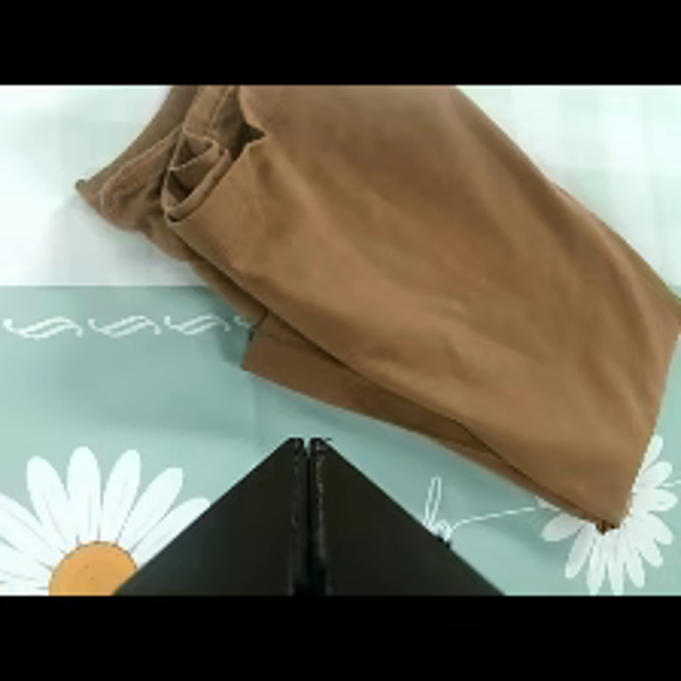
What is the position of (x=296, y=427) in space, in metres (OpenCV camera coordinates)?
(-0.010, 0.037, 0.363)

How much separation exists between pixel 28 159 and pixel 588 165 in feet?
1.129

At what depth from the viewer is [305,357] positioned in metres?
0.366

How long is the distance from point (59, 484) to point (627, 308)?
33.6cm

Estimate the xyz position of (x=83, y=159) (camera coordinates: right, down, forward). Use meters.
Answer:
(-0.106, -0.088, 0.332)

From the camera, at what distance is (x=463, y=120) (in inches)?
16.34

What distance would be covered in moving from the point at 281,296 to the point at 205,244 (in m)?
0.043

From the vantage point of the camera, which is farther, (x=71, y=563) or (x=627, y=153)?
(x=627, y=153)

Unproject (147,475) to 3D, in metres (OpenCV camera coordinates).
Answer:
(-0.076, 0.055, 0.327)

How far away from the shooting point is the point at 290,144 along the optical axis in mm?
373

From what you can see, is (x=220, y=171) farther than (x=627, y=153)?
No

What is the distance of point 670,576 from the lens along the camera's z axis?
1.529 ft

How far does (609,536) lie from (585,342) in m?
0.121

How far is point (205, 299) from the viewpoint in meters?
0.350

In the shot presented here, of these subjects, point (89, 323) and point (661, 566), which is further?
point (661, 566)

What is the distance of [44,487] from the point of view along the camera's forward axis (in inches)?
12.10

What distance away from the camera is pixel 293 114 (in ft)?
1.235

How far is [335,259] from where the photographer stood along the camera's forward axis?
14.60 inches

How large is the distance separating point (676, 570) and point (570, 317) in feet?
0.602

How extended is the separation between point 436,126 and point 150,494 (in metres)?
0.249

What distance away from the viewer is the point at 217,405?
1.134 feet
